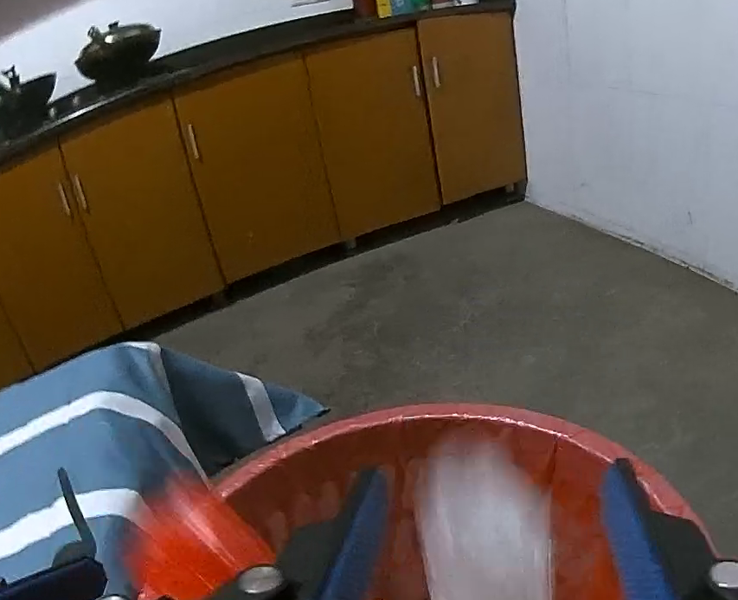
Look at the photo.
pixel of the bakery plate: Not in view.
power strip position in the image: Power strip not visible.
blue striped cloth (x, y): (66, 419)
